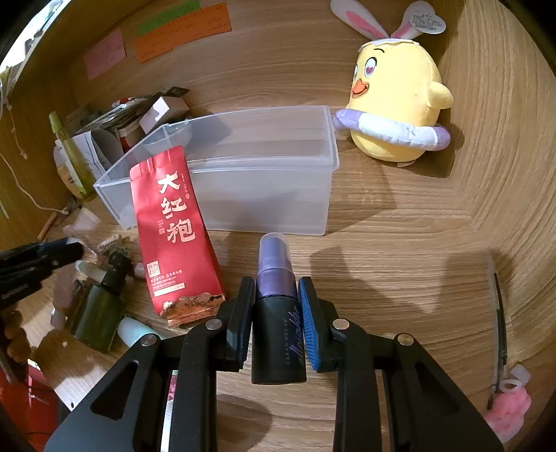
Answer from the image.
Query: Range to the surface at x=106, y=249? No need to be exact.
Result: Approximately 8 inches.
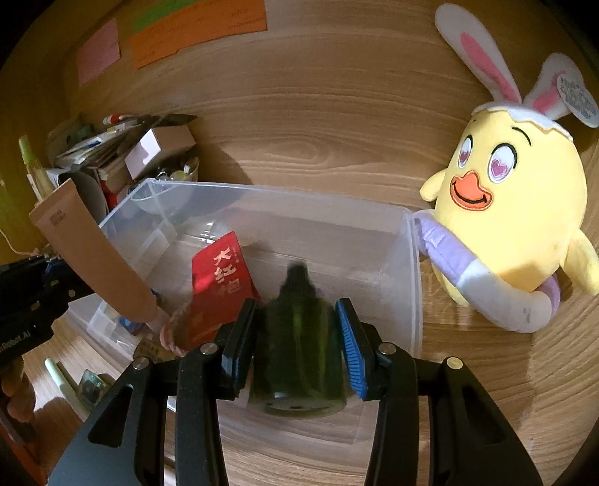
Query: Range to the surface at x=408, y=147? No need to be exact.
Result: Approximately 9 inches.
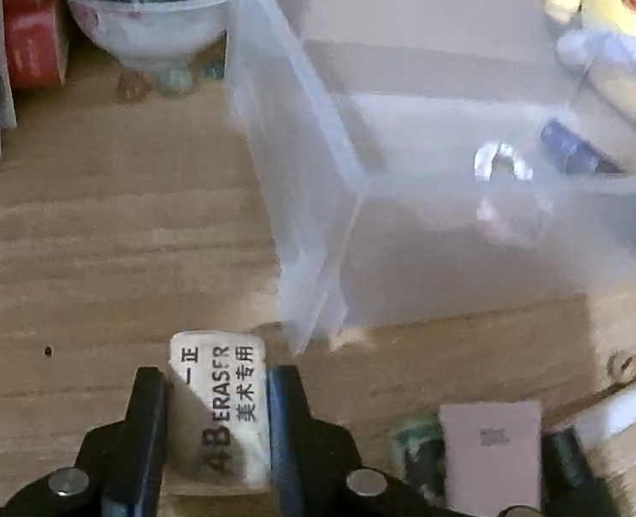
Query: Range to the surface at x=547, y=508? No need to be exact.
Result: Approximately 5 inches.
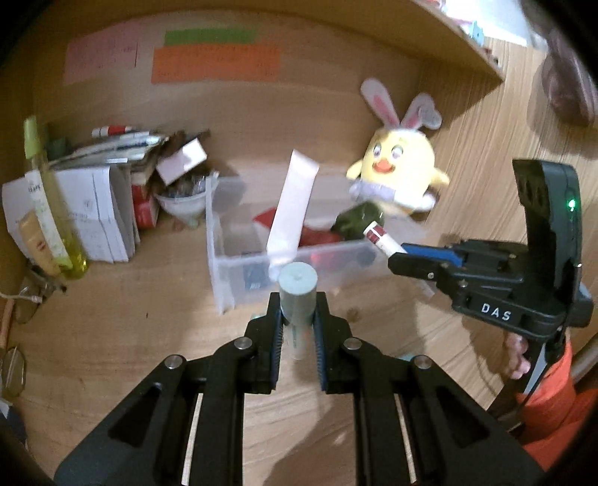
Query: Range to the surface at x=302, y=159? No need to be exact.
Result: Approximately 7 inches.
